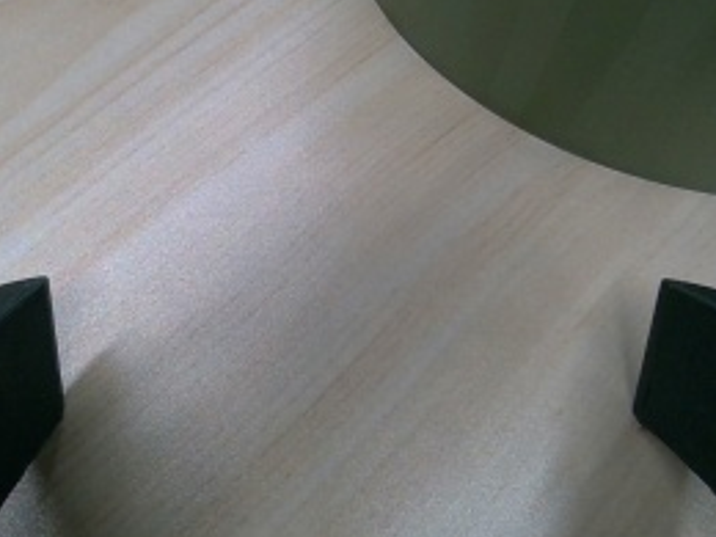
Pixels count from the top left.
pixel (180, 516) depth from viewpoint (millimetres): 88
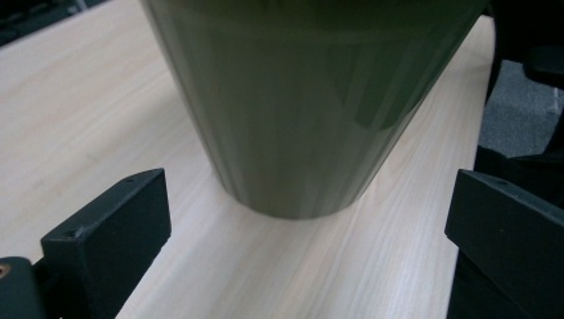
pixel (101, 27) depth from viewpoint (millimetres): 442
